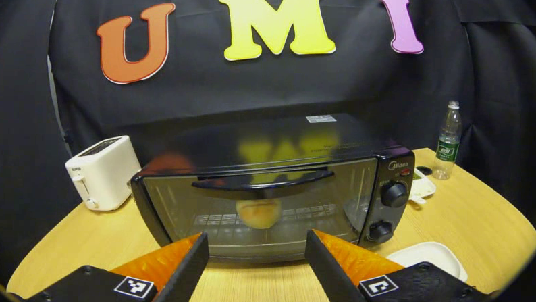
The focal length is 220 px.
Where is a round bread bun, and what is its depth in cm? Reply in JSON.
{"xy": [257, 211], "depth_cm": 22.6}
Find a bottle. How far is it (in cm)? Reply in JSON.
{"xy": [443, 168], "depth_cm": 37.4}
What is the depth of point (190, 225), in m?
0.232
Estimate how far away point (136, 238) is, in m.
0.332
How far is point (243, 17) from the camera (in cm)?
53.3
